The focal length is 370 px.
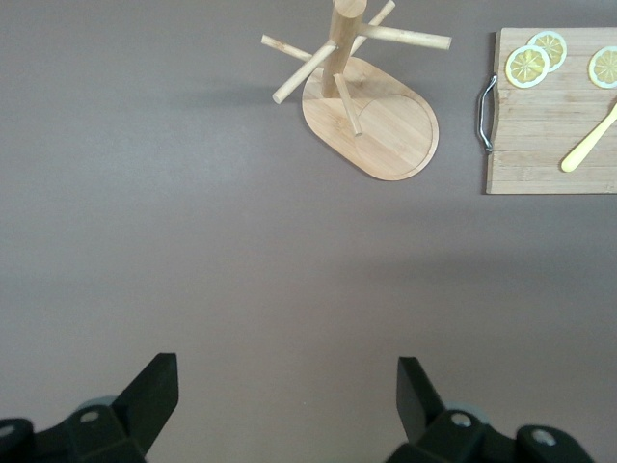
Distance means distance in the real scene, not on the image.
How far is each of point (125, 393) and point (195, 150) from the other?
502 millimetres

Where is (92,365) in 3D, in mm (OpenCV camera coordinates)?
(-368, 217, 620)

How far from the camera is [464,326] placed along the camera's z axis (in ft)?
2.028

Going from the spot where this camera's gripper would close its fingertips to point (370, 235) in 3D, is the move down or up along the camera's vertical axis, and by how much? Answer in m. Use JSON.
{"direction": "up", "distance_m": 0.062}

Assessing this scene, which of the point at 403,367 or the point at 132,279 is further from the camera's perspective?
the point at 132,279

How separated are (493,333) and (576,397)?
7.65 inches

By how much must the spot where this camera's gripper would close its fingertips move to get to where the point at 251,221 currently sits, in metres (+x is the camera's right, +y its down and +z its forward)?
(-0.085, -0.085, 0.424)

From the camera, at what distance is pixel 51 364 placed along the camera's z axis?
61.9cm

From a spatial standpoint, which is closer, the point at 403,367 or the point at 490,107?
the point at 403,367

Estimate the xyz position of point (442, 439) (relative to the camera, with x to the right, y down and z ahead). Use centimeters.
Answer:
(3.4, 5.3, 9.6)

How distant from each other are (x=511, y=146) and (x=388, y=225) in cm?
21.8

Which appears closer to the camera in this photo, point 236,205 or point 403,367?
point 403,367

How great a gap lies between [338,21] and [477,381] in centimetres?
60.0

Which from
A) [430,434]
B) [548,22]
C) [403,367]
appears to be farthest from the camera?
[548,22]

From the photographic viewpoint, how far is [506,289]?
2.000 ft

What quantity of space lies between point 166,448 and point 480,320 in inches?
22.88

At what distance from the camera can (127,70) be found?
0.553 metres

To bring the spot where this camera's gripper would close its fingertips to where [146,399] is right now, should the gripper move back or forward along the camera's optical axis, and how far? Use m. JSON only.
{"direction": "back", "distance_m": 0.041}

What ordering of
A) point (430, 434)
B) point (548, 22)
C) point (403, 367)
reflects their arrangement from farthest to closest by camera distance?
point (548, 22) → point (403, 367) → point (430, 434)

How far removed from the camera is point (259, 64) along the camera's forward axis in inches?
21.82

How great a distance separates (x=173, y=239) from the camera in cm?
59.1

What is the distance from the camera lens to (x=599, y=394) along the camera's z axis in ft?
2.098

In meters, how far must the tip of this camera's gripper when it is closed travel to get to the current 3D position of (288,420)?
0.540

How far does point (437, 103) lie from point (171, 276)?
0.495m

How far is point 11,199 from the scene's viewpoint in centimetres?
57.8

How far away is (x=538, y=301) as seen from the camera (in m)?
0.613

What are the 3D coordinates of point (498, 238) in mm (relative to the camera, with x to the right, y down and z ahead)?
(301, 5, 596)
